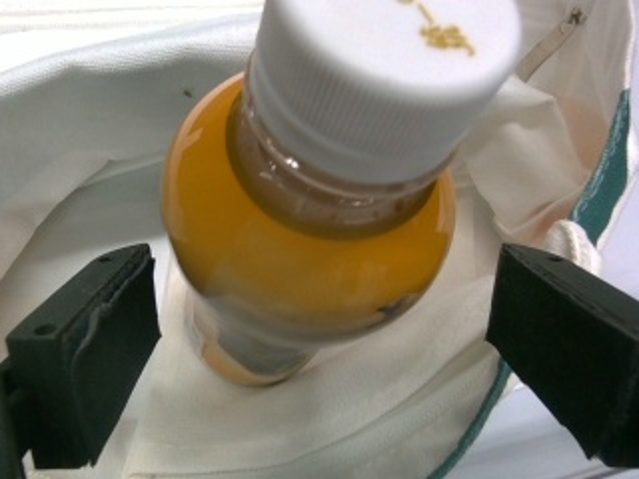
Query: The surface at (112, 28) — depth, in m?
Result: The surface at (112, 28) sits about 0.18 m away.
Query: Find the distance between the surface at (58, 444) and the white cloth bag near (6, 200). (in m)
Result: Estimated: 0.12 m.
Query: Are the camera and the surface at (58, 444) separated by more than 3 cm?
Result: Yep
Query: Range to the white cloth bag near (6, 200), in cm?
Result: 14 cm.
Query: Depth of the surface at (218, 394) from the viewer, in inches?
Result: I'd say 7 in.
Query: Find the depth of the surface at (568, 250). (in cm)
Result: Its depth is about 9 cm.
